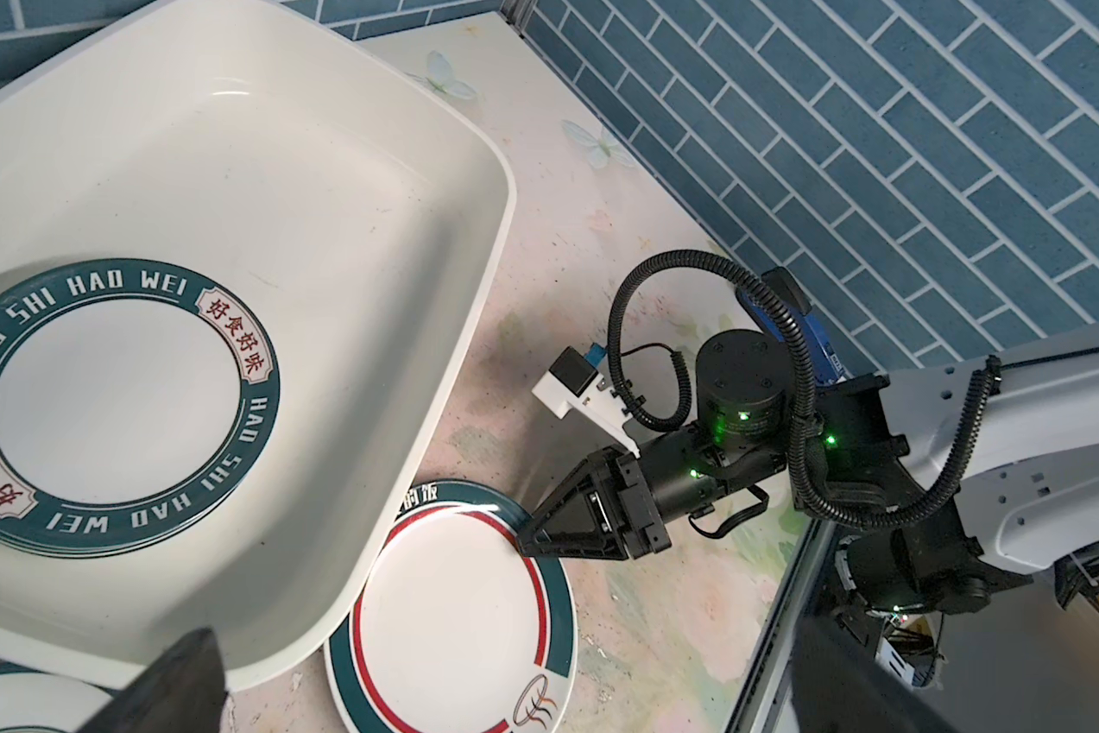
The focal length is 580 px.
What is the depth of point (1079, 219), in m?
0.603
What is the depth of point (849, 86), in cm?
68.3
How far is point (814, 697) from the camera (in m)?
0.086
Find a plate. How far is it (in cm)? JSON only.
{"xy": [104, 386], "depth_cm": 36.8}
